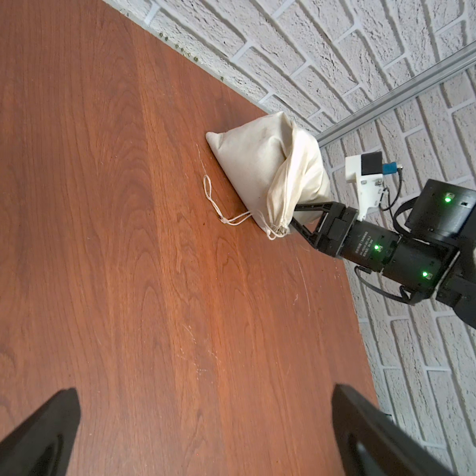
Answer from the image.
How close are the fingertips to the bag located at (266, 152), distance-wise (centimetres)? Approximately 35.5 centimetres
